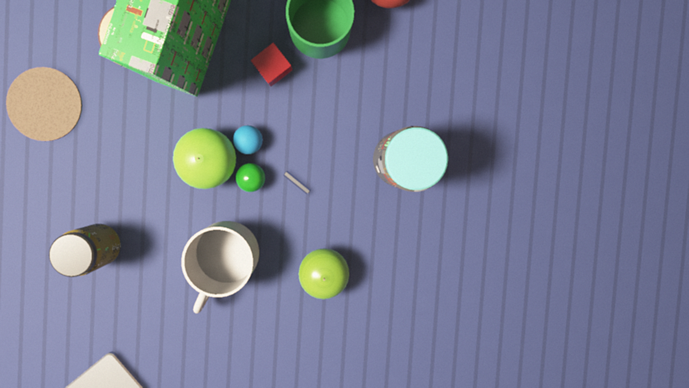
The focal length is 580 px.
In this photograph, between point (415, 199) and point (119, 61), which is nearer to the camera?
point (119, 61)

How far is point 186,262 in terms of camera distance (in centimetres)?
76.0

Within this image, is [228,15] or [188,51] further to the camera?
[228,15]

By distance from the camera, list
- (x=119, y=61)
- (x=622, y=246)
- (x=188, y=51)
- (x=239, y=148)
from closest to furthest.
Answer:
(x=119, y=61) → (x=188, y=51) → (x=239, y=148) → (x=622, y=246)

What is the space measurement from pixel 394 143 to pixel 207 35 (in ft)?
0.94

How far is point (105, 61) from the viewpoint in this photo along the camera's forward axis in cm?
80.3

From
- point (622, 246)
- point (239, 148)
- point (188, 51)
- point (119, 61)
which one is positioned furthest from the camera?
point (622, 246)

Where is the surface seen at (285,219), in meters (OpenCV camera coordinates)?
(-0.084, 0.037, 0.826)

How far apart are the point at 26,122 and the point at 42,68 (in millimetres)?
79

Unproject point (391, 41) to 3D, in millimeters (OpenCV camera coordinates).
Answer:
(67, -216, 817)

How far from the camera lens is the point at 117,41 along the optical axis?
23.36 inches

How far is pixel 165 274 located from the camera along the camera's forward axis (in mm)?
824

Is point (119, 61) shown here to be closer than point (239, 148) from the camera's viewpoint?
Yes

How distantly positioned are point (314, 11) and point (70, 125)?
37.5 cm

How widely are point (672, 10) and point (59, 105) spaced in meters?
0.88

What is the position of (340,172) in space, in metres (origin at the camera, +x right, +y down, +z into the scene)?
(-0.006, -0.030, 0.825)

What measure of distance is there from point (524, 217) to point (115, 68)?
24.37 inches

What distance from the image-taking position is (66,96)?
31.49 inches

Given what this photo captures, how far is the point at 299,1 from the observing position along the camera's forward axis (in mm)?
782

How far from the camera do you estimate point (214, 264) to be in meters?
0.82

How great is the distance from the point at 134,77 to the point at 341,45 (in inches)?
11.58

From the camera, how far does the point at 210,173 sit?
0.75m

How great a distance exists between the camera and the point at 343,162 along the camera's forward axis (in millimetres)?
825
